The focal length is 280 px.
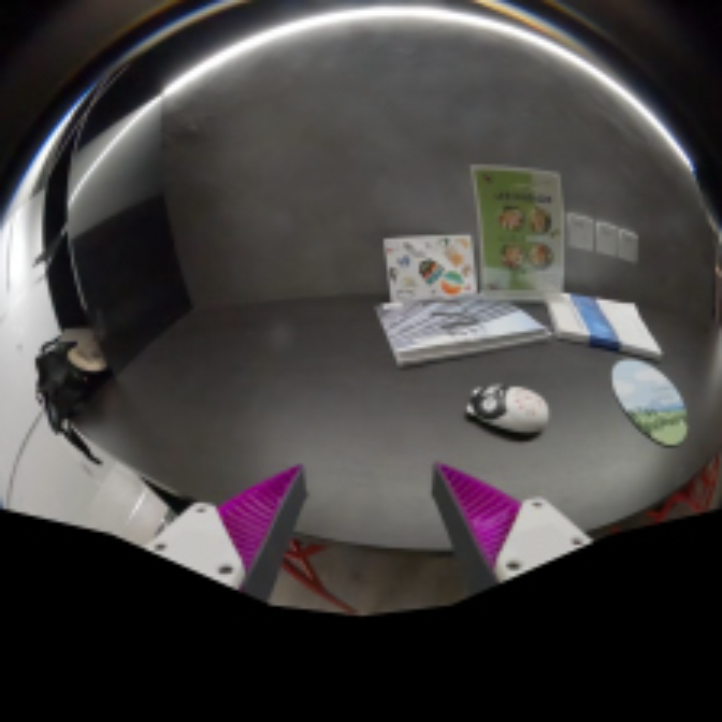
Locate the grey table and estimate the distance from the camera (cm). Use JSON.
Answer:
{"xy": [291, 372], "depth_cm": 46.6}

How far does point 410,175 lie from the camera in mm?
541

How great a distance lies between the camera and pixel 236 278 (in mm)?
775

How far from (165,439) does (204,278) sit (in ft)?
2.070

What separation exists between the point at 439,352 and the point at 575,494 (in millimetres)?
297

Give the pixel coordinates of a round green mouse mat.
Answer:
(649, 401)

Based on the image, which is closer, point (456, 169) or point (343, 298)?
point (456, 169)

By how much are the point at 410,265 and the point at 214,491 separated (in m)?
0.581

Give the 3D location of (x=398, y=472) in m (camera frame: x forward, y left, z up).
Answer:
(0.278, -0.038, -0.117)

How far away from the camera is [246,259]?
733mm

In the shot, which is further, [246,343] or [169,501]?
[169,501]

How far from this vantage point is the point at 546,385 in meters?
0.352

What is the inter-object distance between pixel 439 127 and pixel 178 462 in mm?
811

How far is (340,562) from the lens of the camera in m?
1.067

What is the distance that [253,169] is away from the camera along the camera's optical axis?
0.581 metres

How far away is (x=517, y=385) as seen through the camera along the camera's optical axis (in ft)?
1.192

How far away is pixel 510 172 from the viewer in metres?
0.426

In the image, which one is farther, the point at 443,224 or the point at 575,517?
the point at 443,224

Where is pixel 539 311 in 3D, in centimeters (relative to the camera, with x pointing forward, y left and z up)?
(54.5, -40.8, 11.2)
